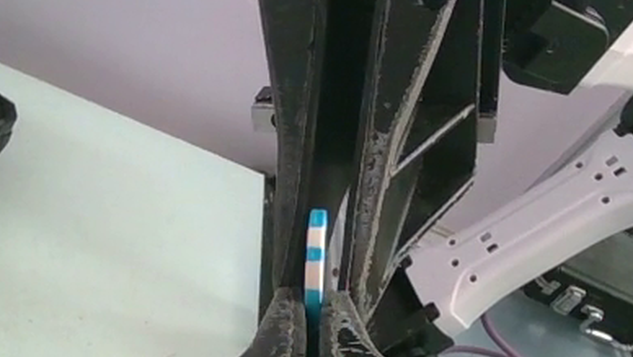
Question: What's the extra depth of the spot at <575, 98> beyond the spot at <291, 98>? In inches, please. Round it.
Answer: 25 inches more distance.

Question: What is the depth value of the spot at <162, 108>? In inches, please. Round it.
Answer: It's 32 inches away.

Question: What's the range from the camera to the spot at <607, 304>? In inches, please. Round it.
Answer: Roughly 35 inches.

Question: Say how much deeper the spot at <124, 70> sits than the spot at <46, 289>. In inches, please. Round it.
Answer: By about 9 inches.

